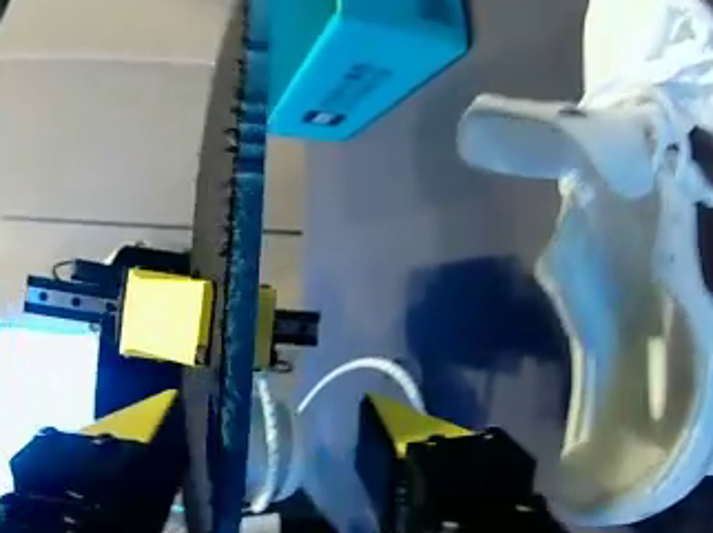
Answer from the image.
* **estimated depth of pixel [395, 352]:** 57.3 centimetres
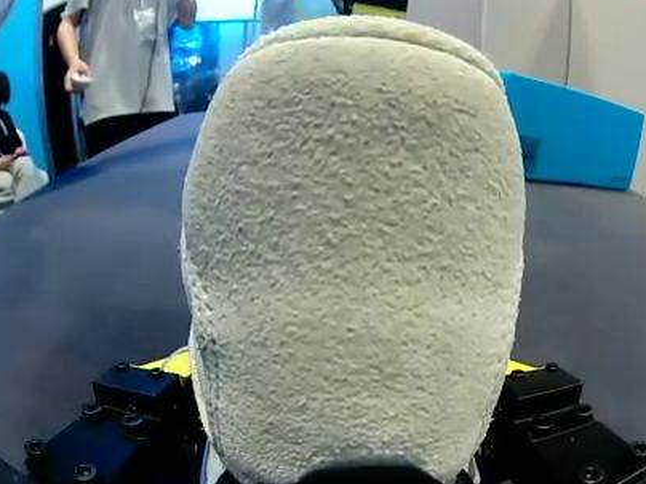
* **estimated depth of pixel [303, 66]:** 5.2 centimetres
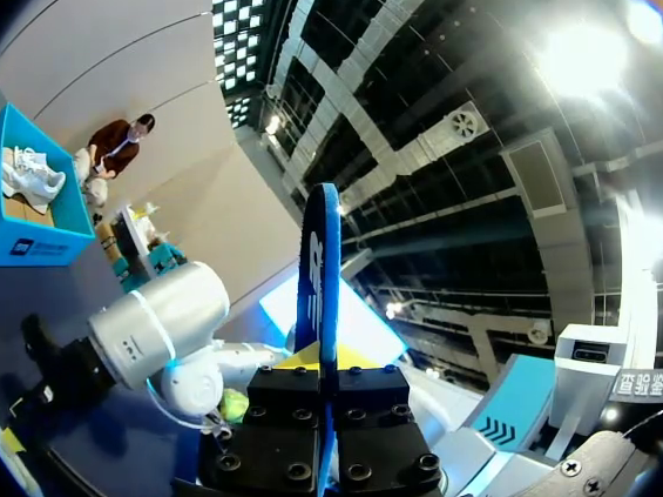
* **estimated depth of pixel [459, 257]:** 598.5 centimetres
